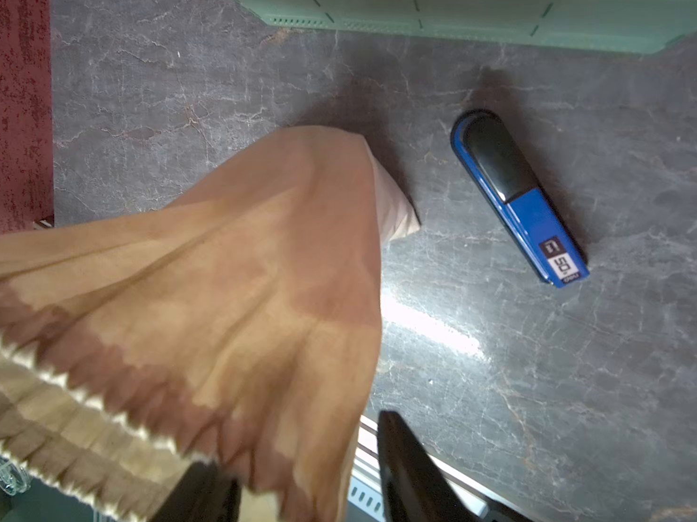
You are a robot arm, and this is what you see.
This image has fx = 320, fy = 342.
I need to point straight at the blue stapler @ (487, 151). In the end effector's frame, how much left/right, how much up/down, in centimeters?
right 13.1 cm; up 4.4 cm
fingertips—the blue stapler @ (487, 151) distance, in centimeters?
approximately 22.6 cm
